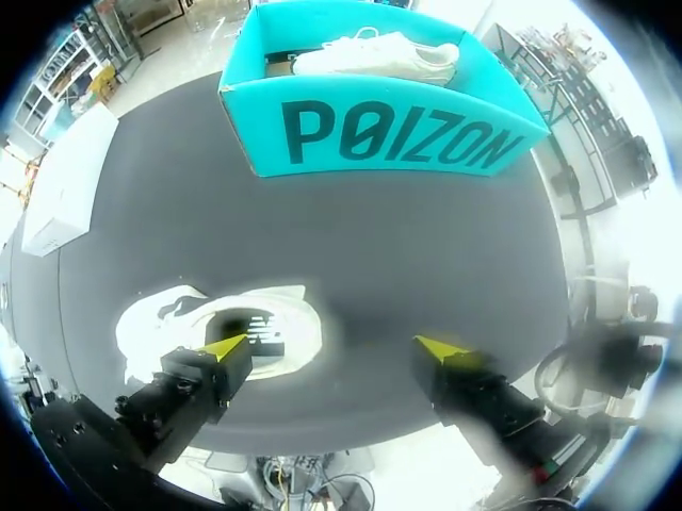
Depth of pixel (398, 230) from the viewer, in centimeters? The depth is 28.4 cm.
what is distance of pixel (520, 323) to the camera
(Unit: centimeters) About 28.3 cm from the camera.
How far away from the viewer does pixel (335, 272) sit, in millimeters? The camera is 271 mm from pixel (335, 272).
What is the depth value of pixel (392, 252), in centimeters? Maybe 28.0 cm.
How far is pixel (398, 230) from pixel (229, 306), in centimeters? Straight line: 21.9 cm.
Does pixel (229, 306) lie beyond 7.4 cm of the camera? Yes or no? yes
